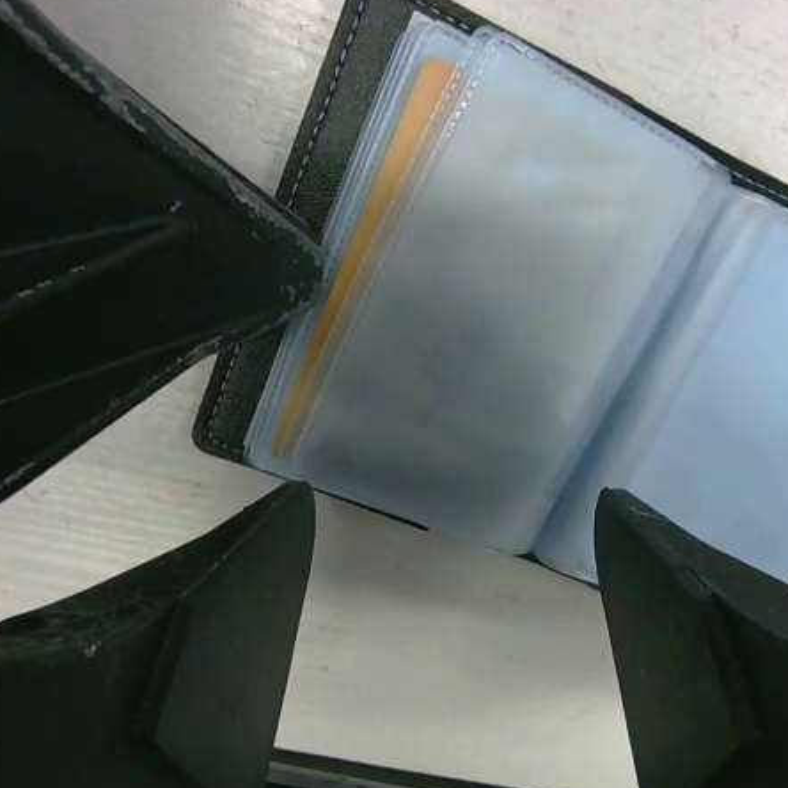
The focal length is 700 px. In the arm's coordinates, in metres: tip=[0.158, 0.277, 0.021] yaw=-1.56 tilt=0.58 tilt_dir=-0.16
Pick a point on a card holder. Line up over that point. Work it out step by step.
Card holder: at (322, 453)
Going straight down, the gripper lands at: (450, 486)
Offset right in the image ≈ -0.028 m
Offset up in the image ≈ 0.008 m
Image right, in the arm's axes = (cos(yaw), sin(yaw)) = (cos(-1.56), sin(-1.56)) = (0.011, -1.000)
Image up, in the arm's axes = (-sin(yaw), cos(yaw)) = (1.000, 0.011)
Move = offset right * image right + offset up * image up = -0.028 * (0.011, -1.000) + 0.008 * (1.000, 0.011) = (0.008, 0.028) m
New position = tip + move = (0.158, 0.277) + (0.008, 0.028) = (0.166, 0.305) m
Distance to move = sqrt(0.008^2 + 0.028^2) = 0.029 m
Lined up before the move (within 0.02 m)? 0.029 >= 0.02, so no
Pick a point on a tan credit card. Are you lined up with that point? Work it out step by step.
Tan credit card: at (432, 77)
Going straight down, the gripper lands at: (450, 486)
Offset right in the image ≈ -0.004 m
Offset up in the image ≈ 0.083 m
Image right, in the arm's axes = (cos(yaw), sin(yaw)) = (cos(-1.56), sin(-1.56)) = (0.011, -1.000)
Image up, in the arm's axes = (-sin(yaw), cos(yaw)) = (1.000, 0.011)
Move = offset right * image right + offset up * image up = -0.004 * (0.011, -1.000) + 0.083 * (1.000, 0.011) = (0.083, 0.005) m
New position = tip + move = (0.158, 0.277) + (0.083, 0.005) = (0.241, 0.282) m
Distance to move = sqrt(0.083^2 + 0.005^2) = 0.083 m
Lined up (within 0.02 m)? 0.083 >= 0.02, so no
